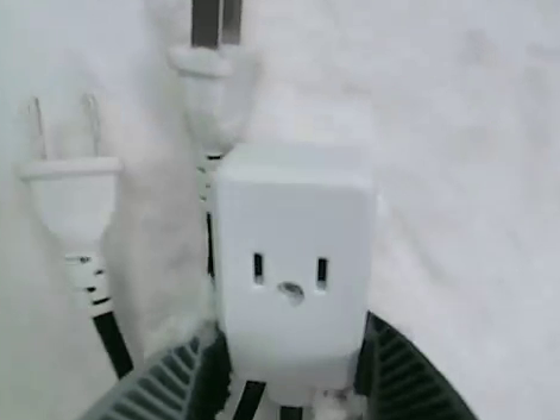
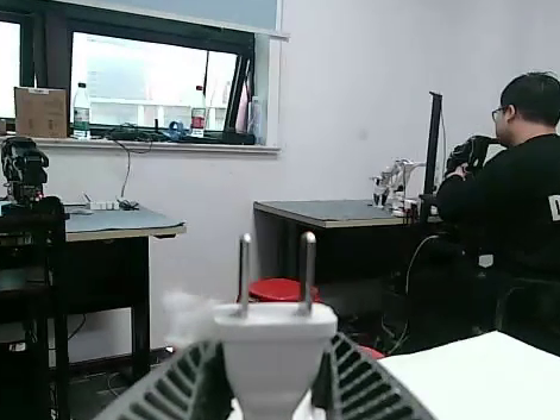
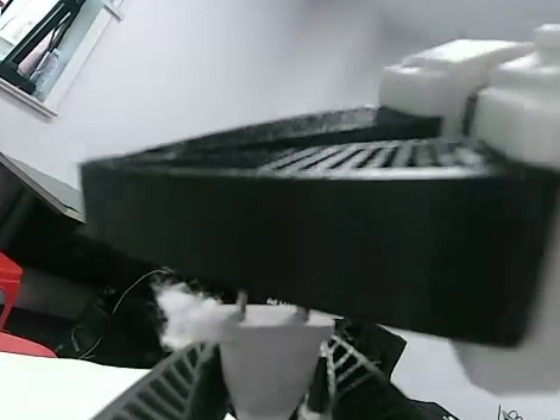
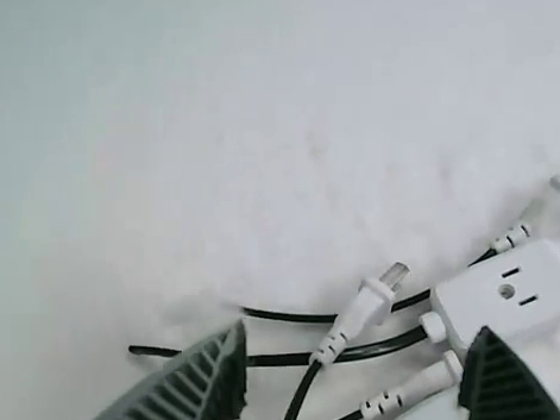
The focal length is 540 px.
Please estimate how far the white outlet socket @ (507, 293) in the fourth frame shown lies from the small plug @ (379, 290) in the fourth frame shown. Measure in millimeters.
46

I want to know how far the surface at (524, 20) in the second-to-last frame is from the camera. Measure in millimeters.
2163

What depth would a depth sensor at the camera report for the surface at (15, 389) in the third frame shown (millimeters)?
482

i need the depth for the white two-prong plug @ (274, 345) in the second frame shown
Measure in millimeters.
106

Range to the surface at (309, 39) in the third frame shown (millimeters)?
2641

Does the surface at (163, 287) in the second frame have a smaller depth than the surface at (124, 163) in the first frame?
No

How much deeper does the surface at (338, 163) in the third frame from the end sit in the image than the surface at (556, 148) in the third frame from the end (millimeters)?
742

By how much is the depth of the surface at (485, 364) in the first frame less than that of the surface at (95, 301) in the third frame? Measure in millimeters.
1826

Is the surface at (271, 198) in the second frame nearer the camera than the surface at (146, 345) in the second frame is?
No

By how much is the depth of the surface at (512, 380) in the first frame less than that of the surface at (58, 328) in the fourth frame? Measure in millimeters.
98

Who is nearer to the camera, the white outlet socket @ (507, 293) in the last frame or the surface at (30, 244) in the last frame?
white outlet socket @ (507, 293) in the last frame

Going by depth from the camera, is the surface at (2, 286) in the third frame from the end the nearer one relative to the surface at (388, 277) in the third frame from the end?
Yes

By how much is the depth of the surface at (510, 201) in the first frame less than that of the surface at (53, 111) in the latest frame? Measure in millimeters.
201

